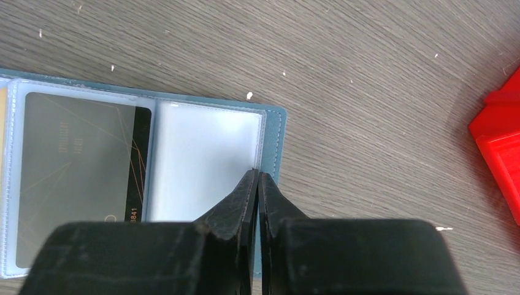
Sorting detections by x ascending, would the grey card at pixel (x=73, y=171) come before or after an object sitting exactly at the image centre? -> before
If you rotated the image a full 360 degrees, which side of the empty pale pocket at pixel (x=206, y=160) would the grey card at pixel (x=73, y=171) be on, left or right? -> left
